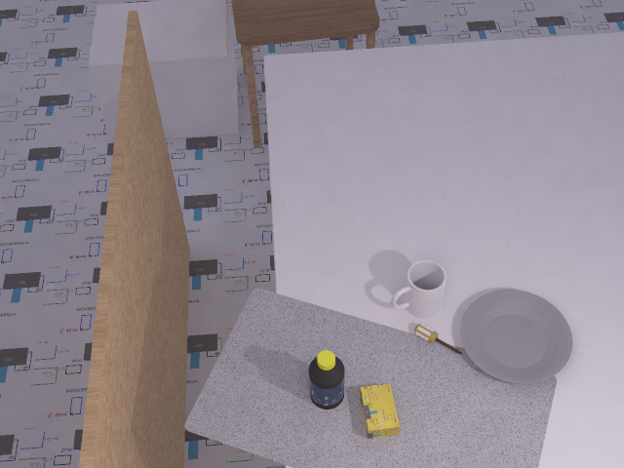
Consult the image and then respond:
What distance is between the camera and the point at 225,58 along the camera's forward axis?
2.686m

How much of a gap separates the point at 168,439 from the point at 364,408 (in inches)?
27.67

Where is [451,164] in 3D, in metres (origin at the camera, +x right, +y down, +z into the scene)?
(0.298, -0.149, 1.817)

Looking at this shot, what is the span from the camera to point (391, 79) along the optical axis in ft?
6.538

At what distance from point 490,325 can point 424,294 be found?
145 mm

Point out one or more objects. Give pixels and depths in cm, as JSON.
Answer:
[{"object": "mug", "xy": [420, 298], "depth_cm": 152.6}, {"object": "bottle", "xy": [327, 380], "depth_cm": 139.3}]

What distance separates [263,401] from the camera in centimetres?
147.4

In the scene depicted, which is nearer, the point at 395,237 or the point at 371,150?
the point at 395,237

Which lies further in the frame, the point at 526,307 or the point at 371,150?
the point at 371,150

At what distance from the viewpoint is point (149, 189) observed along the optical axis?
1.948m

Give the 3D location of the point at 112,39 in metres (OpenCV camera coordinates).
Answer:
(-0.642, -0.626, 2.743)

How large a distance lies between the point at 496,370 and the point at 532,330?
0.120 metres

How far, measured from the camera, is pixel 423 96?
1.954 meters

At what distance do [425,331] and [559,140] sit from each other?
599 mm

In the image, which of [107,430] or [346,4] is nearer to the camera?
[107,430]

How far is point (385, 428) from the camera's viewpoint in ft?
4.603

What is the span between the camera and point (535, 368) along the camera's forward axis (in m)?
1.492

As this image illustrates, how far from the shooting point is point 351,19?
2589 mm
